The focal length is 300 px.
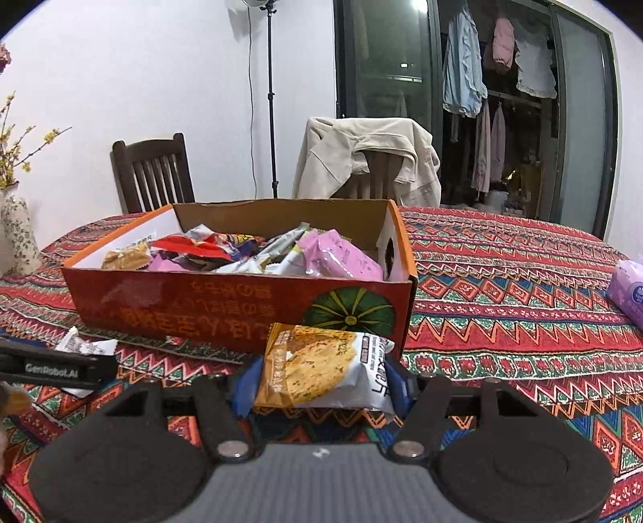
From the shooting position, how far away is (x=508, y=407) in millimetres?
71

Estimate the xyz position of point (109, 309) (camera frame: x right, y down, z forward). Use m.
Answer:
(-0.196, 0.018, 0.224)

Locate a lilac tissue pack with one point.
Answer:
(629,292)

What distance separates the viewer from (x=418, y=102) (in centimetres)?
163.7

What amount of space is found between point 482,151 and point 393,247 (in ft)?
9.909

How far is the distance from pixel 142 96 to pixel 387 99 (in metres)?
1.524

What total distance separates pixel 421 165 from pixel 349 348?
1075 millimetres

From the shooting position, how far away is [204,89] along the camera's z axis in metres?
1.117

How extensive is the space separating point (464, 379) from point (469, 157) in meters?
3.273

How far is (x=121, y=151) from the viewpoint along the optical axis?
0.705 meters

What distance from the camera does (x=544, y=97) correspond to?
5.899 feet

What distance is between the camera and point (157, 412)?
6.8 cm

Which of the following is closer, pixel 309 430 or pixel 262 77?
pixel 309 430

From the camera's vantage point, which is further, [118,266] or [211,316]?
[118,266]

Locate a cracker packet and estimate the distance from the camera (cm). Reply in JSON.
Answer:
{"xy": [324, 368], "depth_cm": 12.5}

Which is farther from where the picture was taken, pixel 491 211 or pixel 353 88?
pixel 491 211

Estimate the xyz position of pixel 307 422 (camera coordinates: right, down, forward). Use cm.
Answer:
(-0.9, 7.9, 16.6)

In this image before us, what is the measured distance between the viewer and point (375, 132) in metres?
1.004

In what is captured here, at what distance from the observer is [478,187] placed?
2.687 meters
